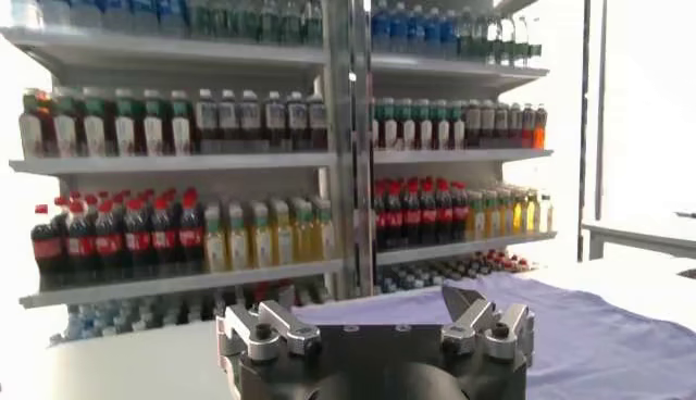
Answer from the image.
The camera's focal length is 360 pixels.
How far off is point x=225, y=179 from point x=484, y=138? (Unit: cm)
70.2 centimetres
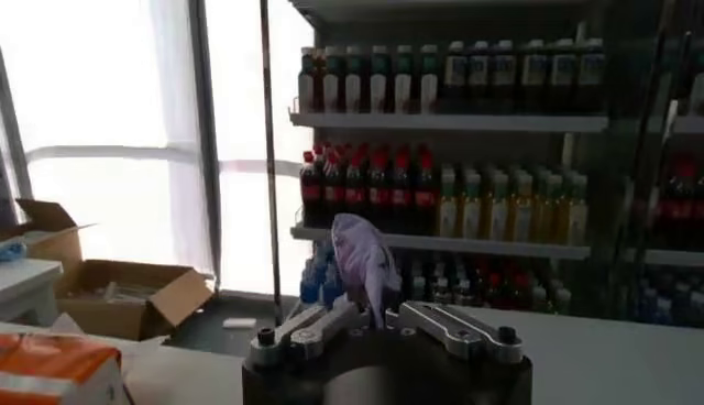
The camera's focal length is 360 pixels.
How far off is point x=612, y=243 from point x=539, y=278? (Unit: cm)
29.0 centimetres
